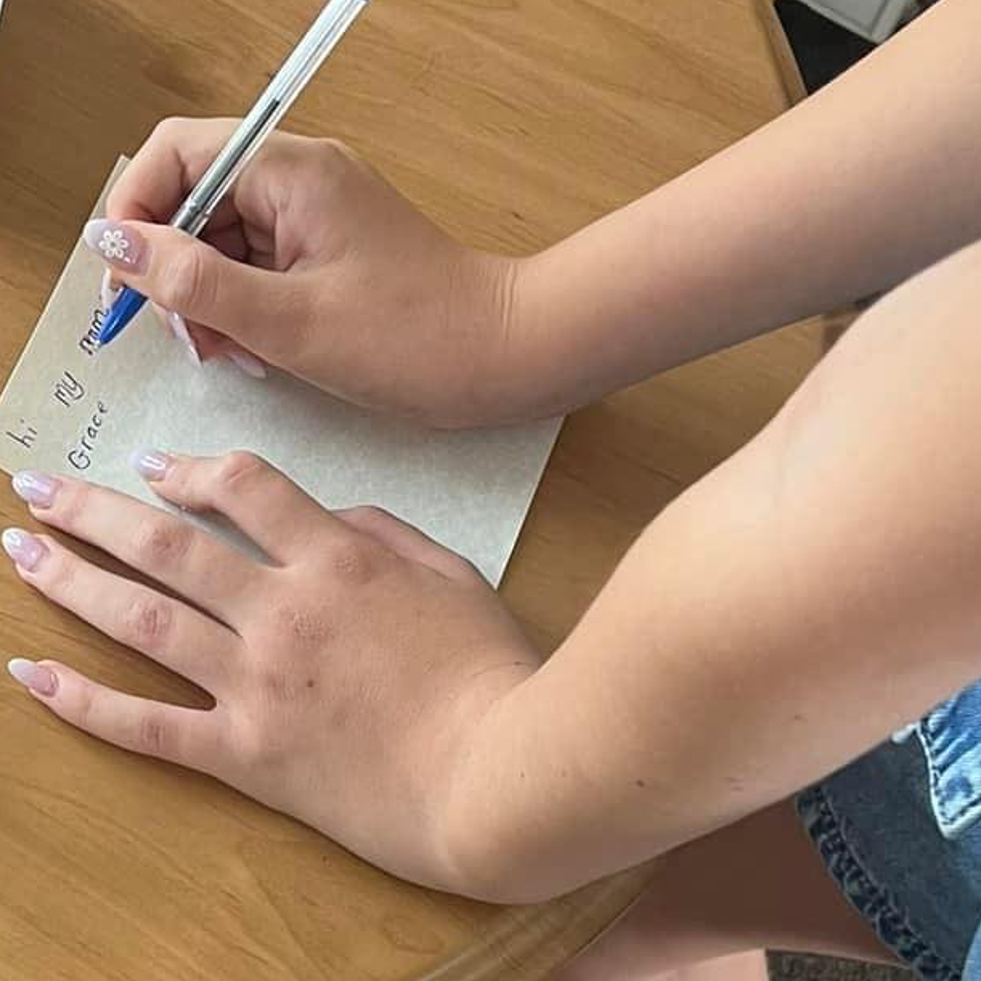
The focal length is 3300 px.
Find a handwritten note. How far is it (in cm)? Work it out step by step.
Location: (256, 416)
Opposite edges: (13, 370), (532, 501)
Span in pixels = sqrt((532 - 13)**2 + (501 - 370)**2) = 535 px
Physical span ~ 14.5 cm
Distance from the camera = focal length * physical span / span in pixels = 3300 * 14.5 / 535 = 89.4 cm
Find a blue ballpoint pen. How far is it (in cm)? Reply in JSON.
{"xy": [272, 106], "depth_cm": 86.8}
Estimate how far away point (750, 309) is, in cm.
89.5
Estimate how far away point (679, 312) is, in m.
0.88
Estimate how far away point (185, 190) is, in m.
0.90
